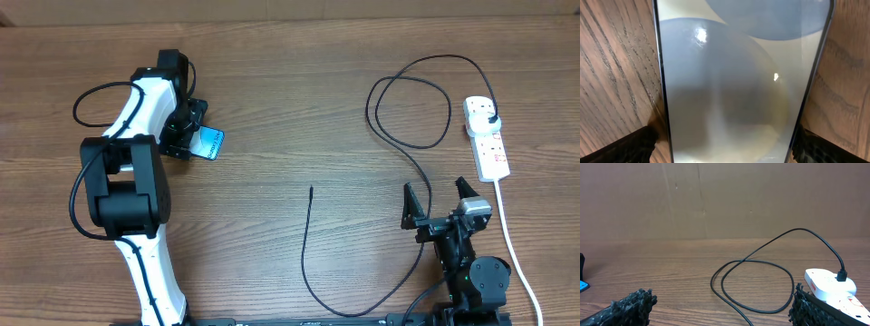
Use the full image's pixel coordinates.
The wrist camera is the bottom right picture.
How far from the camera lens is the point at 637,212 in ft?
2.150

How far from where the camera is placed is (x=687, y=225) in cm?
64.4

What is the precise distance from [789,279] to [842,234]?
0.368 metres

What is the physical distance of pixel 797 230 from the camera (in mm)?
584

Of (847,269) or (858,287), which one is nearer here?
(858,287)

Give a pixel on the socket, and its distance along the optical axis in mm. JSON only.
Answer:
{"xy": [829, 285], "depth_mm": 274}

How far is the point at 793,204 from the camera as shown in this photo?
0.546 metres

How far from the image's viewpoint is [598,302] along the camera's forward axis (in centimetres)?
36.7

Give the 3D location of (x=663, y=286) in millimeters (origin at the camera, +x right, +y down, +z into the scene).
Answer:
(-162, 116, 398)

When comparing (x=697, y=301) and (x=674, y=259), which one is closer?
(x=697, y=301)

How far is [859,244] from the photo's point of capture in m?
0.497

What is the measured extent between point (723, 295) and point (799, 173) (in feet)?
1.545

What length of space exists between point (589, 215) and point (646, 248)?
35.9 centimetres

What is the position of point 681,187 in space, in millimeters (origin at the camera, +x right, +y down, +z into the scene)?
(-168, -222, 580)

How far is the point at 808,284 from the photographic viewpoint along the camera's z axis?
13.14 inches

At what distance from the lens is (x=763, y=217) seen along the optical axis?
0.584 metres

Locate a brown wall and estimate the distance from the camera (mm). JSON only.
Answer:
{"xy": [725, 200], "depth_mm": 576}

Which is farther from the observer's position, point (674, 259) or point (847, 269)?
point (674, 259)

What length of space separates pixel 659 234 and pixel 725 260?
1.244 feet
